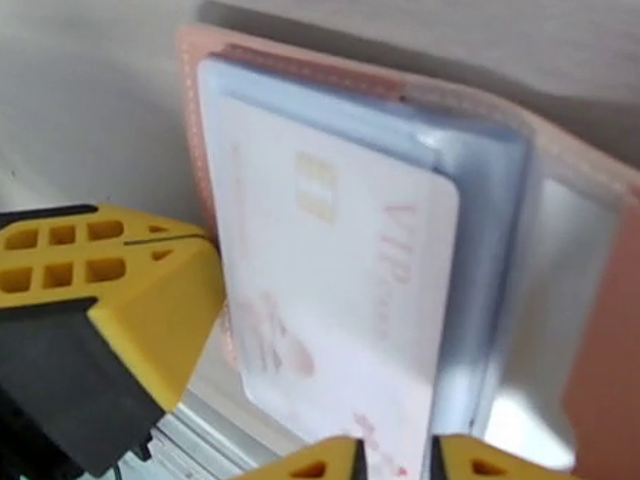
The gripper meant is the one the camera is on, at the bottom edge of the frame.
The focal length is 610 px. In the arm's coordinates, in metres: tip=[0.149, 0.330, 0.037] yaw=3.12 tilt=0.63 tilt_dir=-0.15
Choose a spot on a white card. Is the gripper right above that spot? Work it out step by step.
White card: at (340, 293)
Going straight down, the gripper lands at: (483, 394)
Gap right in the picture ≈ -0.029 m
Gap up in the picture ≈ 0.014 m
Picture right, in the arm's axes = (cos(yaw), sin(yaw)) = (cos(3.12), sin(3.12)) = (-1.000, 0.022)
Picture up, in the arm's axes = (-sin(yaw), cos(yaw)) = (-0.022, -1.000)
Move = gap right × picture right + gap up × picture up = -0.029 × (-1.000, 0.022) + 0.014 × (-0.022, -1.000) = (0.029, -0.015) m
Goal = tip + move = (0.149, 0.330) + (0.029, -0.015) = (0.178, 0.315) m
Length of the move = √(0.029² + (-0.015)²) = 0.033 m
Lined up (within 0.02 m)? 0.033 ≥ 0.02, so no
